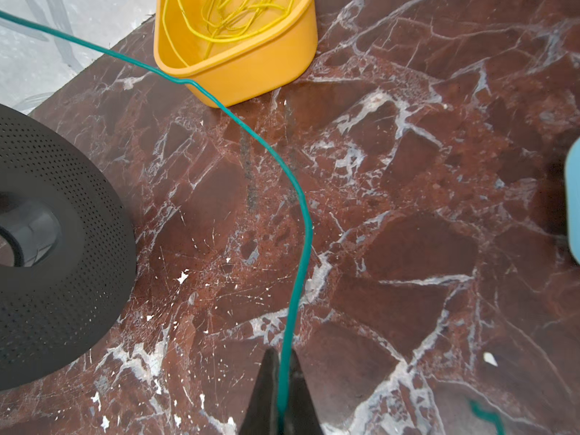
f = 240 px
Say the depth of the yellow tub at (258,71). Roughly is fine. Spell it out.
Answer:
Two hundred twenty-eight millimetres.
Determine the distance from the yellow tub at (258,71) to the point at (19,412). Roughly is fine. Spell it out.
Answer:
Four hundred twenty-four millimetres.
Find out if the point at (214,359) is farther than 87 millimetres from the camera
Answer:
Yes.
